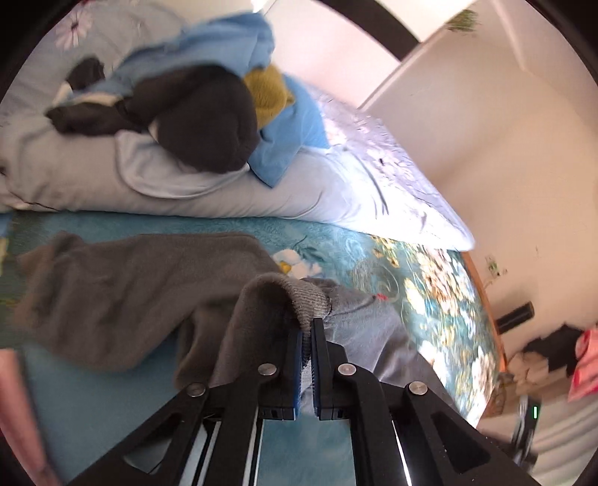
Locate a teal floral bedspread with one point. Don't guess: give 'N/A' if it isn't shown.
(374, 262)
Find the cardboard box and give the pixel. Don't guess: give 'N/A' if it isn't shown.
N/A
